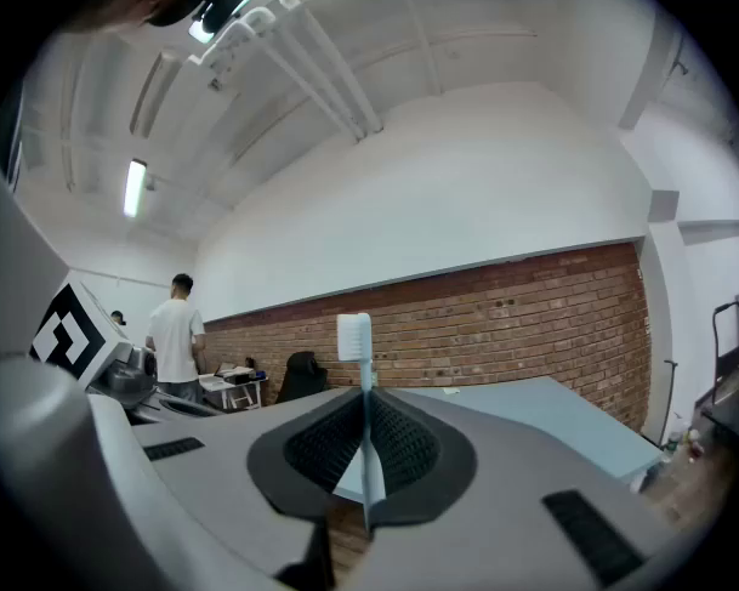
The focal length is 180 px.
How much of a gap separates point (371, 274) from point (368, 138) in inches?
51.91

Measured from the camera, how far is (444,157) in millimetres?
1054

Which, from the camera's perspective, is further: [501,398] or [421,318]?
[421,318]

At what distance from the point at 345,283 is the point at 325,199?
807 mm

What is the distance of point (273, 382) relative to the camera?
1641mm

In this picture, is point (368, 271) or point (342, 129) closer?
point (368, 271)

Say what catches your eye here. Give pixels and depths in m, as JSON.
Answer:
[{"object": "toothbrush", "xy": [357, 337], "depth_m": 0.103}]

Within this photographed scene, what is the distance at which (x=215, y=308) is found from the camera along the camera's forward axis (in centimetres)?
219.4

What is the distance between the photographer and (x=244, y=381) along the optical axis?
142.9 centimetres

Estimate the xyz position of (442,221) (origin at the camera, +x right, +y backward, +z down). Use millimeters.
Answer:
(435, -1015, -441)

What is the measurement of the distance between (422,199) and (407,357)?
3.352 ft

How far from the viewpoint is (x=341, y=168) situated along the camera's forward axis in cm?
144.8

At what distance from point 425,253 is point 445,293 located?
279 millimetres

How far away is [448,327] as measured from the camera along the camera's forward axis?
1055 millimetres

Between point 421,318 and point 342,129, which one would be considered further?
point 342,129

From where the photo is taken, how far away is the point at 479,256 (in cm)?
90.5

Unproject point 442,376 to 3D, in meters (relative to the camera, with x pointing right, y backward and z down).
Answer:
(0.443, -1.024, 0.493)

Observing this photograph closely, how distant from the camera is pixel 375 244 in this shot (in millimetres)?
1184
